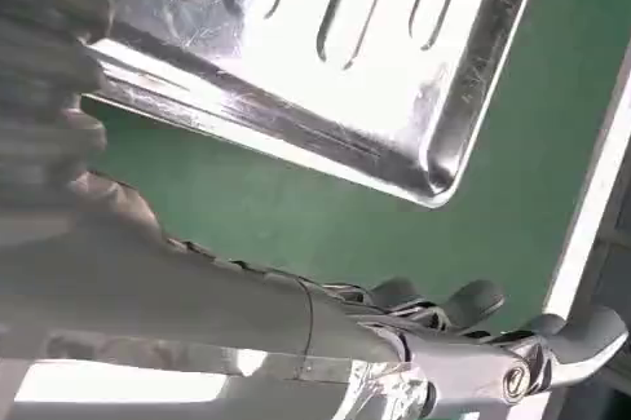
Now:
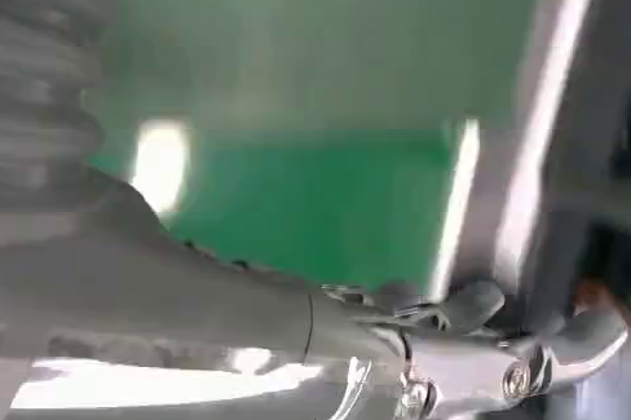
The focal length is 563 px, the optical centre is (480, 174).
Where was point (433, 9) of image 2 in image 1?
[474, 215]
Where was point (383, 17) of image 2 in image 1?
[425, 227]
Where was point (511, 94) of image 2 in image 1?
[542, 286]
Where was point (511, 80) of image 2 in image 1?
[543, 273]
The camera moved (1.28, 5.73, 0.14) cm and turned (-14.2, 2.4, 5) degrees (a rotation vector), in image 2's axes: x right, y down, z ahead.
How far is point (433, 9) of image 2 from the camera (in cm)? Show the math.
Match in image 1: (474, 215)
Lens distortion: small
With the camera's turn undone = (474, 215) rotated by (14.2, -2.4, -5) degrees = (448, 76)
Shift in y = 76 − 9 = 67 px
Pixels from centre = 76 − 174 = -98 px
Depth = (focal length × move down − pixels from centre × move ahead) / shift = (563 × 5.73 − (-98) × 0.14) / 67 = (3225.99 − (-13.72)) / 67 = 3239.71 / 67 = 48.4 cm
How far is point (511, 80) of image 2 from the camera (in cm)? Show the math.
Match in image 1: (543, 273)
Lens distortion: small
With the camera's turn undone = (543, 273) rotated by (14.2, -2.4, -5) degrees = (521, 128)
Shift in y = 128 − 80 = 48 px
Pixels from centre = 128 − 174 = -46 px
Depth = (focal length × move down − pixels from centre × move ahead) / shift = (563 × 5.73 − (-46) × 0.14) / 48 = (3225.99 − (-6.44)) / 48 = 3232.43 / 48 = 67.3 cm
